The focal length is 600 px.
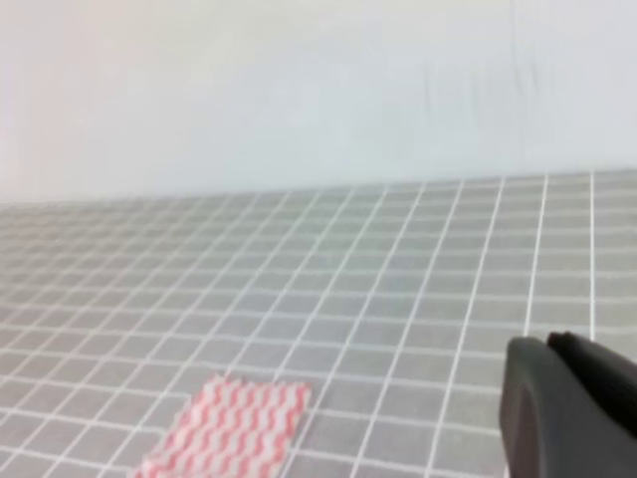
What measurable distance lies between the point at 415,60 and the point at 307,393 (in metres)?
0.409

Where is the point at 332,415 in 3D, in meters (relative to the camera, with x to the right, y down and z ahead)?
(0.019, 0.116, 0.444)

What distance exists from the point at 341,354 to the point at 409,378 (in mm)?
67

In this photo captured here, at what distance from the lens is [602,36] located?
604mm

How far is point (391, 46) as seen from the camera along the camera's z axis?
0.684m

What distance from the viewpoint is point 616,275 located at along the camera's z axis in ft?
1.676

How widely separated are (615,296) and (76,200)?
2.689 feet

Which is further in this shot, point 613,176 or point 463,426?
point 613,176

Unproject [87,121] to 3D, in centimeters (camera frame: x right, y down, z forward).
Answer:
(-32.7, -20.0, 90.6)

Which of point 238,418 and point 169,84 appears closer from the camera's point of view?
point 238,418

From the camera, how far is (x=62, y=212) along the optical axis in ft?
3.186

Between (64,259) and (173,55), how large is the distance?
0.306m

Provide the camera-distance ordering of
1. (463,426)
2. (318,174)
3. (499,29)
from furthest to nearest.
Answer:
1. (318,174)
2. (499,29)
3. (463,426)

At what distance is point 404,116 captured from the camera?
0.723 m

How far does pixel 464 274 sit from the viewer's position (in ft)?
1.847

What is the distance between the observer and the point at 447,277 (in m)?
0.566

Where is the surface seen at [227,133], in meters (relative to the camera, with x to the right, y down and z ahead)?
(-0.109, -0.168, 0.829)

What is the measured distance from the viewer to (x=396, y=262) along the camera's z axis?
61.0 cm

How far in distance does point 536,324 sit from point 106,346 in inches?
15.74

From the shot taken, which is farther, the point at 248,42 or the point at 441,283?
the point at 248,42

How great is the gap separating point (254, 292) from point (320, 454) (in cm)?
24.1

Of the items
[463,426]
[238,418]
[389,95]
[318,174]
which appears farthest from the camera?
[318,174]

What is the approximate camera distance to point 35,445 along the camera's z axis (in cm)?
49.7
